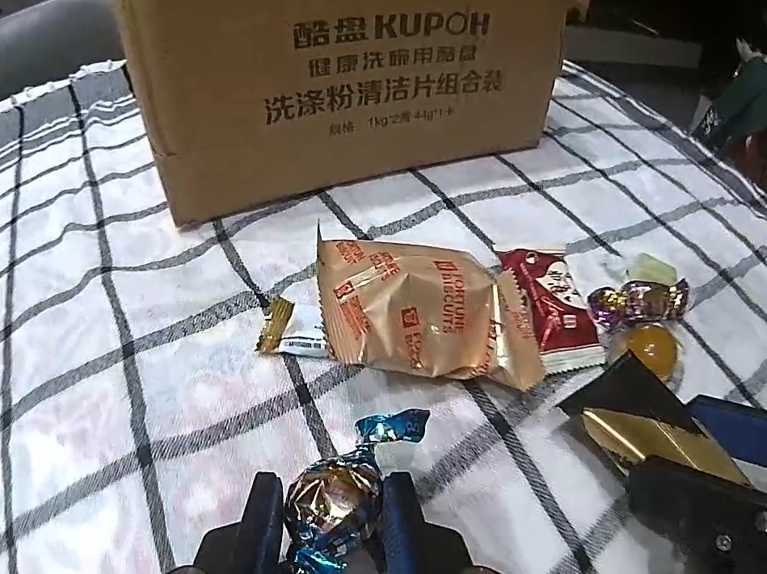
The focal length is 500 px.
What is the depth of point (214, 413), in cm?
17.4
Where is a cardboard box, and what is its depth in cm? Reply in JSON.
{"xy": [303, 48], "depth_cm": 18.3}
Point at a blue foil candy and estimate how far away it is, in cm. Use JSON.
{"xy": [335, 499], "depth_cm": 11.6}
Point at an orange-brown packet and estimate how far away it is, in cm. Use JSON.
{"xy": [402, 306], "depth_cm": 15.1}
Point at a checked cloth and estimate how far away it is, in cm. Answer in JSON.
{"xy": [38, 393], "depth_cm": 18.1}
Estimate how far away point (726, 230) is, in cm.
23.8
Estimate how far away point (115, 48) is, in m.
0.485
